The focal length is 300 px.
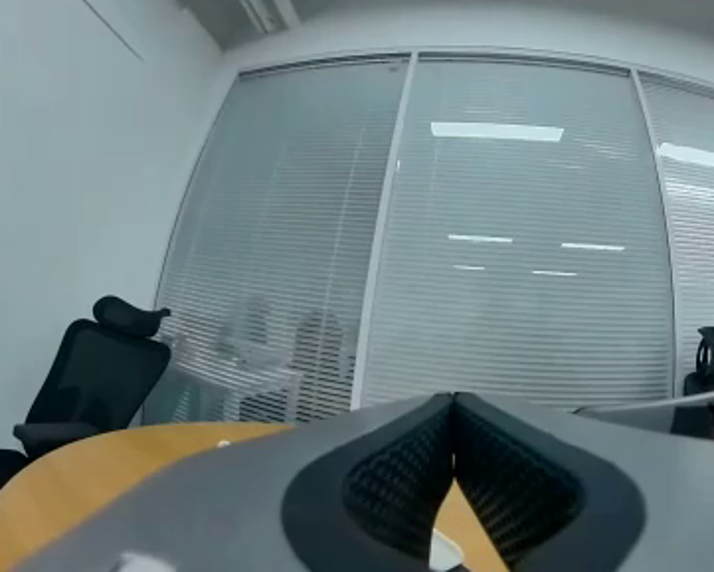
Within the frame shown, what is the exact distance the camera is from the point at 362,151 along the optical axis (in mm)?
1214

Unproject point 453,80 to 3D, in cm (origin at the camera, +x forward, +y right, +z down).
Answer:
(113.9, 39.2, -95.7)

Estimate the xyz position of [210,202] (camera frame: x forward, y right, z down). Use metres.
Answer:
(1.448, -0.725, -0.382)

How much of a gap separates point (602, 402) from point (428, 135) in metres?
1.224

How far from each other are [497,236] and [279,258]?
0.851 metres

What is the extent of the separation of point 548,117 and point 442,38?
29.14 inches

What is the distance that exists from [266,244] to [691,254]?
1.726 meters

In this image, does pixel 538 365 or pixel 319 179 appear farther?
pixel 319 179

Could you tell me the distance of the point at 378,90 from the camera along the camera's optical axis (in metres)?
1.260

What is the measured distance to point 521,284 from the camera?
2.962 ft

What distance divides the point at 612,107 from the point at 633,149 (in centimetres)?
24.3

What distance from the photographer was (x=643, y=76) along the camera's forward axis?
794 millimetres

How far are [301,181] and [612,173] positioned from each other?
4.292 feet

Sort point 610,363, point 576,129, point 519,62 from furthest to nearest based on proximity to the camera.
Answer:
point 519,62 > point 576,129 > point 610,363

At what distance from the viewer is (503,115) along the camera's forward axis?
1025mm

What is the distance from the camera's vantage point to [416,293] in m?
1.028

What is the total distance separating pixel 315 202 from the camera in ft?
4.063

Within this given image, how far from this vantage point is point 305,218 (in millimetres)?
1240

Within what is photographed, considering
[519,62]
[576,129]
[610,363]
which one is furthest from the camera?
[519,62]

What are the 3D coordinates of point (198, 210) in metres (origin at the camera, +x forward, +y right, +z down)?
(1.467, -0.793, -0.347)

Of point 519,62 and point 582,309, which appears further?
point 519,62

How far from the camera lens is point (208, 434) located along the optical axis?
0.805 m

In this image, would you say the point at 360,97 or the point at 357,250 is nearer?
the point at 357,250
